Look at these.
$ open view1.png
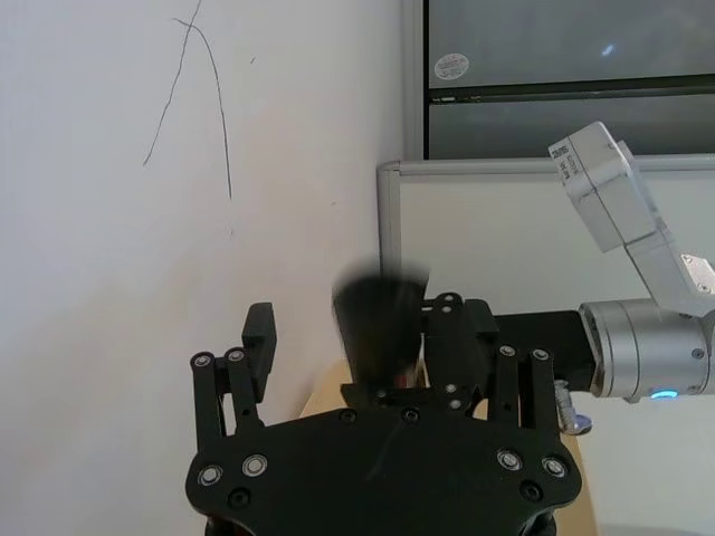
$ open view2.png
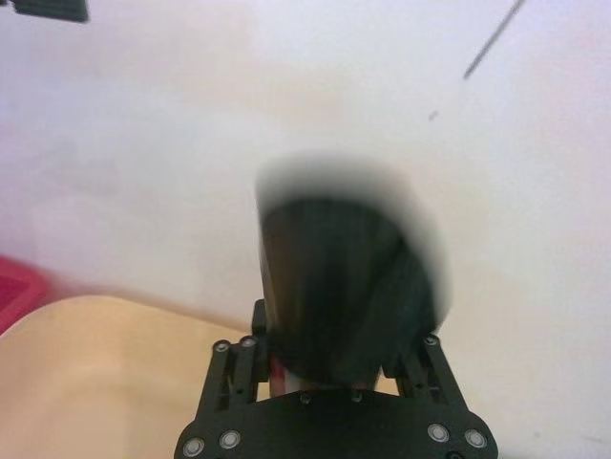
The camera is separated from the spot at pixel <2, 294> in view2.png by 0.289 meters.
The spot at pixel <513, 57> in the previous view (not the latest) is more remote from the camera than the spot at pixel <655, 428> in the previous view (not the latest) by 0.328 meters.
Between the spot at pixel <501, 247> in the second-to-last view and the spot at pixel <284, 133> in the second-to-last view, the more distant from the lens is the spot at pixel <501, 247> in the second-to-last view.
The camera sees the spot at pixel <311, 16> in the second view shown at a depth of 0.178 meters.
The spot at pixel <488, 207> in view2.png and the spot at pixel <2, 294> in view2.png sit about 0.355 meters from each other.
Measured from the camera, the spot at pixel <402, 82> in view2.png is 0.187 meters away.
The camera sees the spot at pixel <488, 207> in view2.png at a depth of 0.215 meters.
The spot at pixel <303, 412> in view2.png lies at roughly 0.107 meters from the camera.
